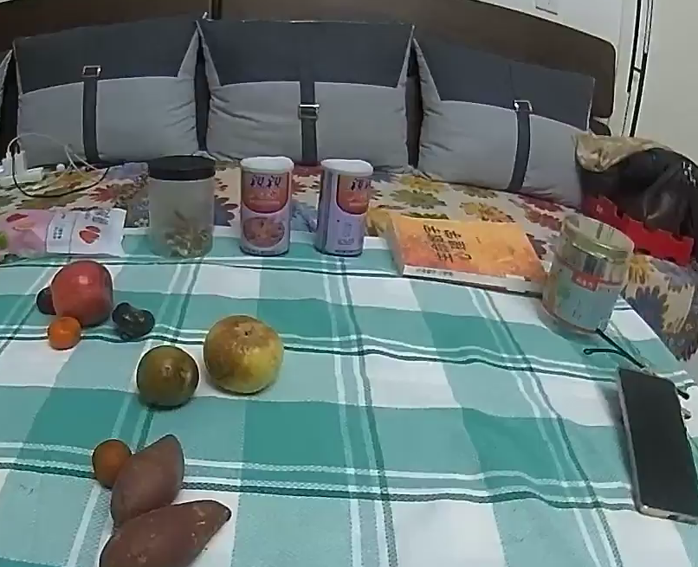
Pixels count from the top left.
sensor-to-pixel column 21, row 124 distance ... 1299 millimeters
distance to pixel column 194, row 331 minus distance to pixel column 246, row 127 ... -902 millimeters
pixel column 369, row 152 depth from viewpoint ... 1472 millimeters
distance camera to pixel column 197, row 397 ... 409 millimeters
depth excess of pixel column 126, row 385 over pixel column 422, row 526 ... 88 millimeters
